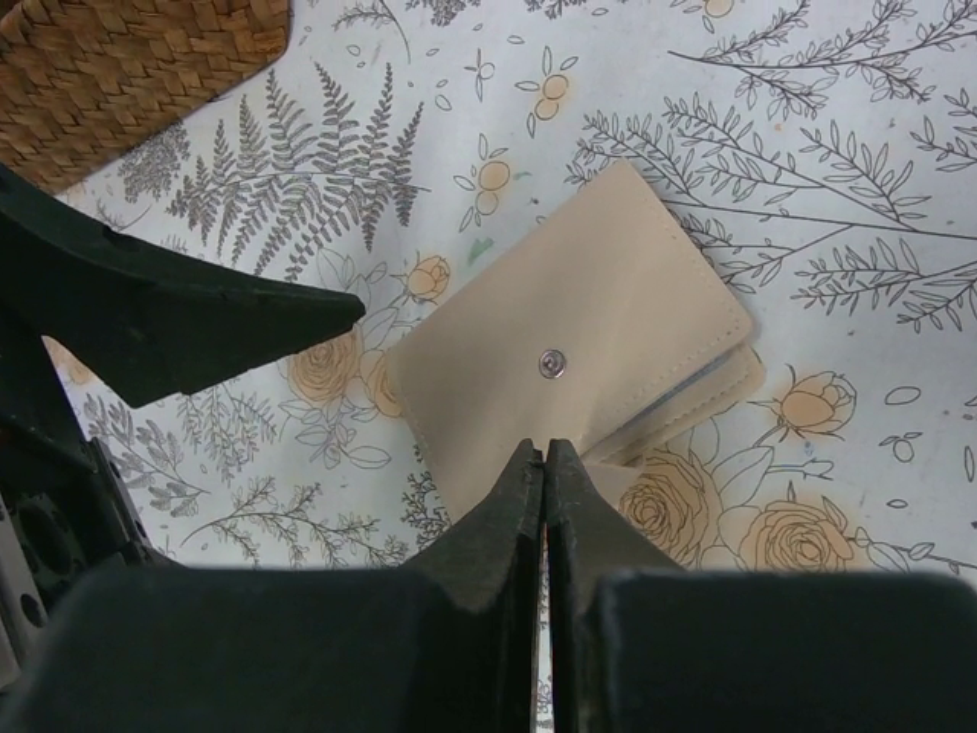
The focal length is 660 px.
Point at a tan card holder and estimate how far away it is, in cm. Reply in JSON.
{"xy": [585, 347], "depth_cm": 19.1}
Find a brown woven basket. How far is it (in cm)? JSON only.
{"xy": [64, 77], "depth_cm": 28.6}
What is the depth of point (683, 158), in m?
0.20
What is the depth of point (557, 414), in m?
0.19
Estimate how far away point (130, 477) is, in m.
0.31
